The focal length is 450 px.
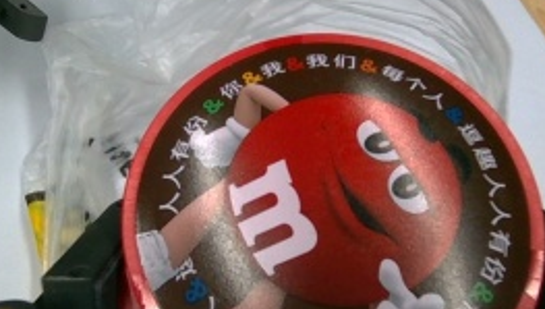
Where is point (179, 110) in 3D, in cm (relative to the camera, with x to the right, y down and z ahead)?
(-1.6, -0.8, 8.0)

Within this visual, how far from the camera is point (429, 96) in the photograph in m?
0.082

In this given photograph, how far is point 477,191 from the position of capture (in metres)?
0.075

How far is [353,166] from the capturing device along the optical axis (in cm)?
7.7

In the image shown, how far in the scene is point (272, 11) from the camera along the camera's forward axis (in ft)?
0.770

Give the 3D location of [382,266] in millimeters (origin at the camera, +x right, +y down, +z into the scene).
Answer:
(18, 18, 70)

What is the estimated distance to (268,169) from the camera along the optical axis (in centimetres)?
7.7

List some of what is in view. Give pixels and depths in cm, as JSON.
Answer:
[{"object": "crumpled bag", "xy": [305, 7], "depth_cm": 23.7}]

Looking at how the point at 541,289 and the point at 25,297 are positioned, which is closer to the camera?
the point at 541,289

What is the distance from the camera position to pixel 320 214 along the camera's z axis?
0.074 m

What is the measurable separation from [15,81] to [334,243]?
32.6 cm

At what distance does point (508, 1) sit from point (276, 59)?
0.444 m

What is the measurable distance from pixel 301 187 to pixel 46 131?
0.923ft

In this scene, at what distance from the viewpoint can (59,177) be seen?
0.248 meters

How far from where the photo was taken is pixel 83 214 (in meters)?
0.248

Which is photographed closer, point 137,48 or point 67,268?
point 67,268

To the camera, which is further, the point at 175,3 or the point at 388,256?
the point at 175,3
